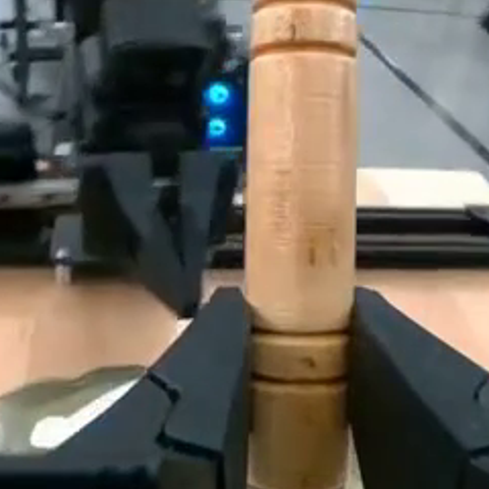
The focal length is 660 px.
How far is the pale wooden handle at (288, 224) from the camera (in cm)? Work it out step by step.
Real size: about 1.6 cm
Opposite edges: (246, 224), (356, 226)
Size in the image = sqrt((356 - 246)^2 + (226 - 224)^2) = 110 px
Depth = focal length * real size / size in the image = 660 * 1.6 / 110 = 9.6 cm
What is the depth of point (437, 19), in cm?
500.2
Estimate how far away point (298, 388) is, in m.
0.09
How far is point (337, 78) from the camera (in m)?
0.10
